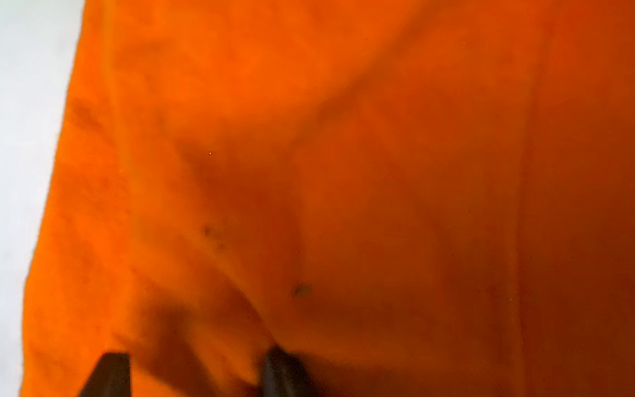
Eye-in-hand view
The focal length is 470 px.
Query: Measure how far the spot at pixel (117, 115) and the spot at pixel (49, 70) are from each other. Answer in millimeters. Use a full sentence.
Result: Taking depth into account, the spot at pixel (117, 115) and the spot at pixel (49, 70) are 26 millimeters apart.
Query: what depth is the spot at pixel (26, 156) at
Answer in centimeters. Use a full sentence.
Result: Seen from the camera, the spot at pixel (26, 156) lies at a depth of 10.6 centimeters.
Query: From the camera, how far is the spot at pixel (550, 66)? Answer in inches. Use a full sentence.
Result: The camera is separated from the spot at pixel (550, 66) by 2.9 inches.
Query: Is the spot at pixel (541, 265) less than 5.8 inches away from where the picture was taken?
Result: Yep
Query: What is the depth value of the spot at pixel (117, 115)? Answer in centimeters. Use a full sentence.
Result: The spot at pixel (117, 115) has a depth from the camera of 8.8 centimeters.
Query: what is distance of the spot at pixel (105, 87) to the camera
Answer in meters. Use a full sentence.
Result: Seen from the camera, the spot at pixel (105, 87) lies at a depth of 0.087 meters.
